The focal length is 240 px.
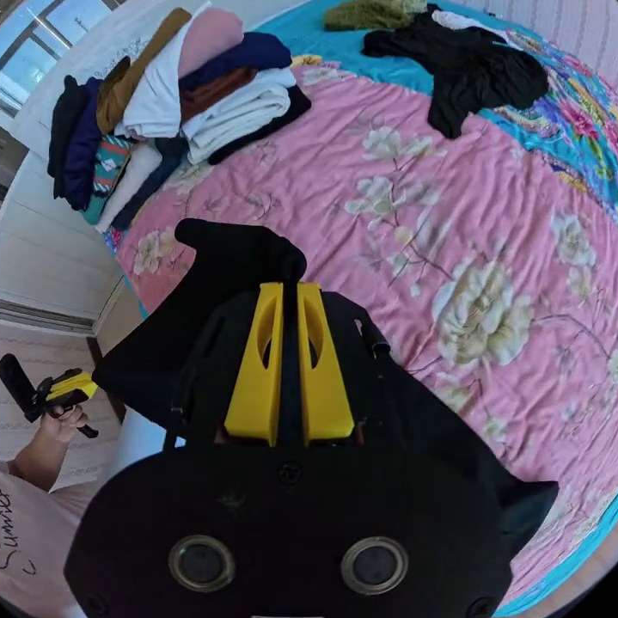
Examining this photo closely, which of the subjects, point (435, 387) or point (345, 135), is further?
point (345, 135)

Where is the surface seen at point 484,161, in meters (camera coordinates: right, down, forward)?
(0.319, -0.249, 0.310)

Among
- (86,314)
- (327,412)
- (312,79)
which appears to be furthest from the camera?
(86,314)

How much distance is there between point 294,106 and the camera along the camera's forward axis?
410mm

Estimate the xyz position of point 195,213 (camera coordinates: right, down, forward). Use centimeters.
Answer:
(-24.4, -20.2, 45.5)

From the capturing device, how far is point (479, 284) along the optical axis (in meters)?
0.308

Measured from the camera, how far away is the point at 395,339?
0.331 meters

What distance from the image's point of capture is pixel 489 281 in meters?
0.302

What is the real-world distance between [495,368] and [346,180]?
382mm

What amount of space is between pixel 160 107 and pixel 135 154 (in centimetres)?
26.6

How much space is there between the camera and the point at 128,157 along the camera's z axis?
0.437m

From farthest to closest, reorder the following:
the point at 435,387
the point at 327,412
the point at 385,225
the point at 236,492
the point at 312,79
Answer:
the point at 312,79 > the point at 385,225 > the point at 435,387 > the point at 327,412 > the point at 236,492

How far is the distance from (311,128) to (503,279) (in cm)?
45.6

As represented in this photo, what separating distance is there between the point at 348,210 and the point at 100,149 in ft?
2.002

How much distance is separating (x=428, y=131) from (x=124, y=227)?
82.1 cm

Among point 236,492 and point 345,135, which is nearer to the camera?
point 236,492

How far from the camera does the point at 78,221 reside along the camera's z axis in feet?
2.730

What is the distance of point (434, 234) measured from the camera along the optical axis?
335 mm

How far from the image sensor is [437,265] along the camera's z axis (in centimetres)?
33.0

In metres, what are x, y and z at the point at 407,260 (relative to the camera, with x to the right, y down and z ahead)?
(0.150, -0.070, 0.343)

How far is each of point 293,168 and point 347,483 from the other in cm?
47.7

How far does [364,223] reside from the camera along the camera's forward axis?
0.366 meters
